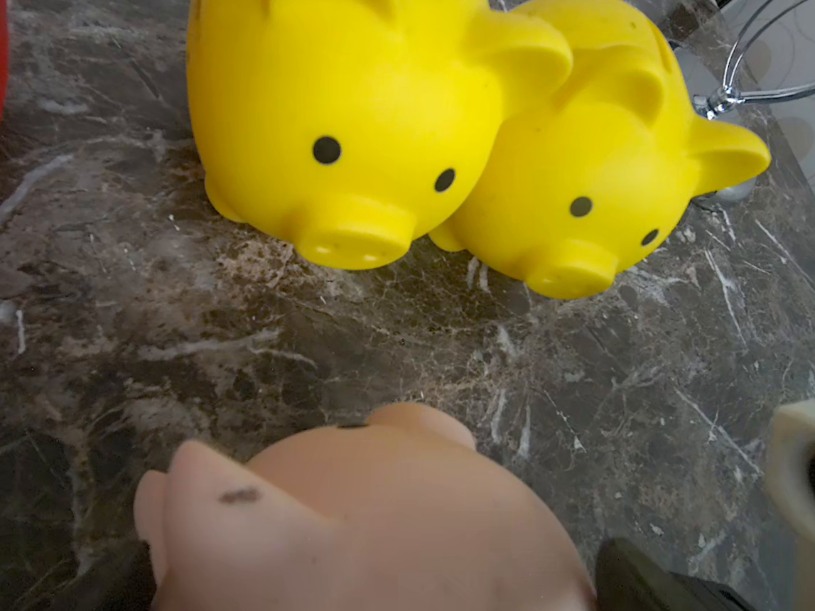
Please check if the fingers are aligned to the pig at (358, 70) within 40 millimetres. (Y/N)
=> N
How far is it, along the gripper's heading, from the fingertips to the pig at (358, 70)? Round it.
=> 6 centimetres
